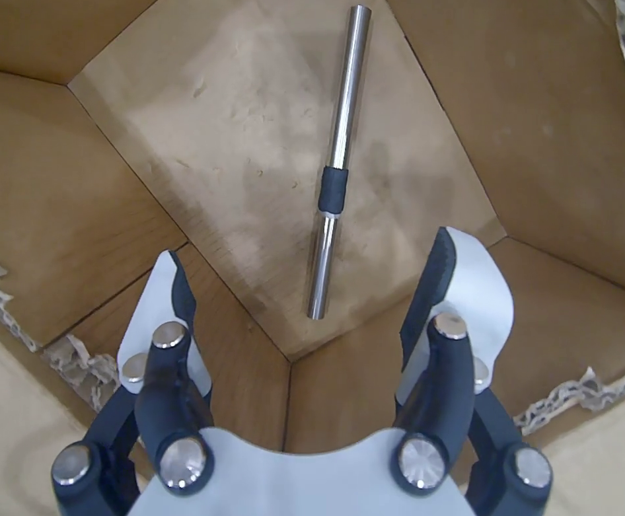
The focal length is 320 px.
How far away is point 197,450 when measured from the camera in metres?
0.064

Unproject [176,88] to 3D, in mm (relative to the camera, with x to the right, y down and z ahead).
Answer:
(-102, -121, 224)

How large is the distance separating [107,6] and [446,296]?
0.254m

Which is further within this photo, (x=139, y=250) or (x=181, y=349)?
(x=139, y=250)

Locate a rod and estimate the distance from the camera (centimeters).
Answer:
(342, 145), 22.4 centimeters

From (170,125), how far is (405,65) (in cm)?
18.1

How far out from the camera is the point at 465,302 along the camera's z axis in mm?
85

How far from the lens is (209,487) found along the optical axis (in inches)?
2.45

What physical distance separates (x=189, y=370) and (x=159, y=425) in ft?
0.054

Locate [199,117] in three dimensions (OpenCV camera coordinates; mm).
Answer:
(-86, -101, 231)

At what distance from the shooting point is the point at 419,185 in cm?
24.8

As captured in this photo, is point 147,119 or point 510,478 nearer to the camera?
point 510,478

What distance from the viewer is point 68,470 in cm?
7.0

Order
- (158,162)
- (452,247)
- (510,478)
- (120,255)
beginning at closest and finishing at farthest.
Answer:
(510,478), (452,247), (120,255), (158,162)

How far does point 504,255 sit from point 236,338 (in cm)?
21.6

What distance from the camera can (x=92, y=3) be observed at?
0.172m

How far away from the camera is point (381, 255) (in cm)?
26.9

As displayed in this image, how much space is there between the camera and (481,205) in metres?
0.253
